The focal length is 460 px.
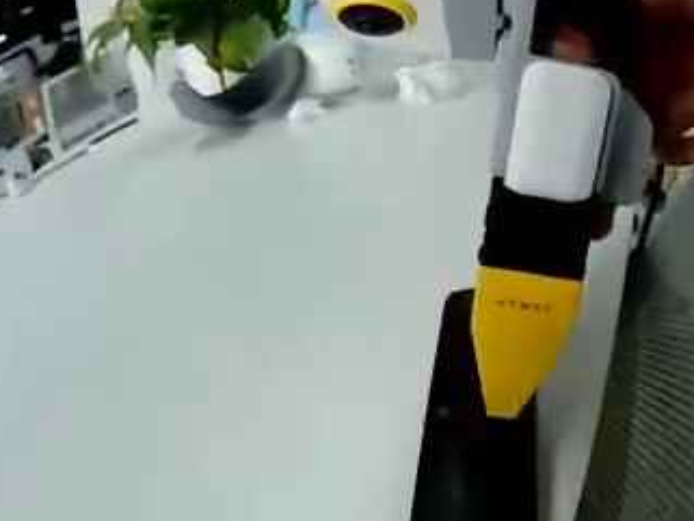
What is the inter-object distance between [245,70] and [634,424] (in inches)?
24.29

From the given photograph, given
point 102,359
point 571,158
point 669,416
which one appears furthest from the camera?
point 102,359

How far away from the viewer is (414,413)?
15.9 centimetres

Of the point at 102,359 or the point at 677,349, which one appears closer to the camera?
the point at 677,349

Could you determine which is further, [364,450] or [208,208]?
[208,208]

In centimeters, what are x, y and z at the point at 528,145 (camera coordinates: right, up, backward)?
(4.0, 2.8, -9.8)

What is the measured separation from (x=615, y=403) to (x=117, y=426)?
220mm

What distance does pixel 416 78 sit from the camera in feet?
1.630

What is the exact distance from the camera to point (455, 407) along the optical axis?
0.450 feet

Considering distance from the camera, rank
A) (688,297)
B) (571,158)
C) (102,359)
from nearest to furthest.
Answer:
1. (571,158)
2. (688,297)
3. (102,359)

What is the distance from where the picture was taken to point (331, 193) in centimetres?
33.2

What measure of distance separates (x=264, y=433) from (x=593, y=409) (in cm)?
12.5

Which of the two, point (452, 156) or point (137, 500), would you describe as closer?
point (137, 500)

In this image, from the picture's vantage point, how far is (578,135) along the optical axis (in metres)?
0.092

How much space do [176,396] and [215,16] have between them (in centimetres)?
51.4

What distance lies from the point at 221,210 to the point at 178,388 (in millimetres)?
182

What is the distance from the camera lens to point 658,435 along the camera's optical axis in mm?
124

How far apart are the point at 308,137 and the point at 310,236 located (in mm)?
213

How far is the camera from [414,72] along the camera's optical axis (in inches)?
19.63

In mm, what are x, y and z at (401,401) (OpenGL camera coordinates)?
(19, -52, -165)

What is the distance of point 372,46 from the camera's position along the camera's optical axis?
50.9 cm

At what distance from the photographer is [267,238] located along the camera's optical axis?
0.295 meters

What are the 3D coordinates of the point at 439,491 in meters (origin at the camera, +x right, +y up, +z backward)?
(0.024, -0.066, -0.117)
